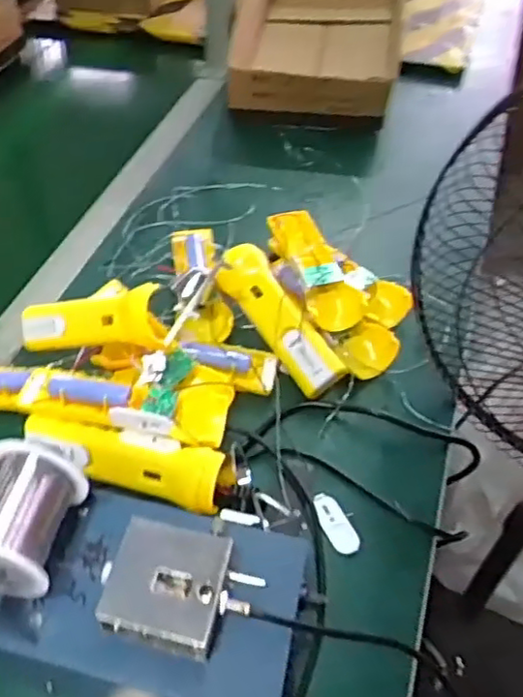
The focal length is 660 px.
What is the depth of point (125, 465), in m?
0.50
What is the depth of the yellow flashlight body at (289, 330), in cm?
62.2
